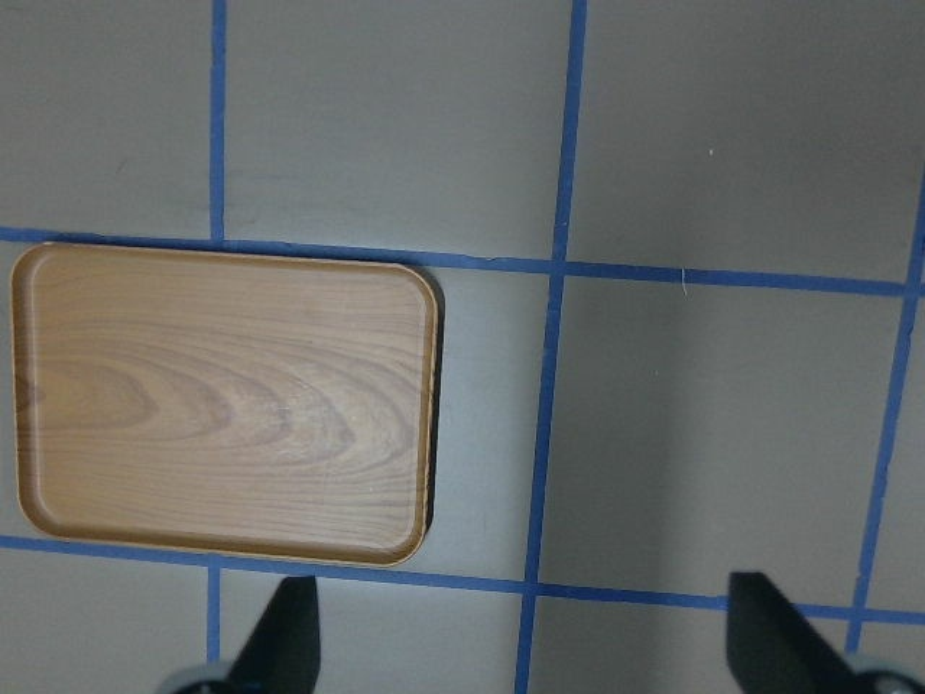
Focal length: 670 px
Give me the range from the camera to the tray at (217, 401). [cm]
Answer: 49.4 cm.
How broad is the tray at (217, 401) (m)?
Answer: Somewhere near 0.313 m.
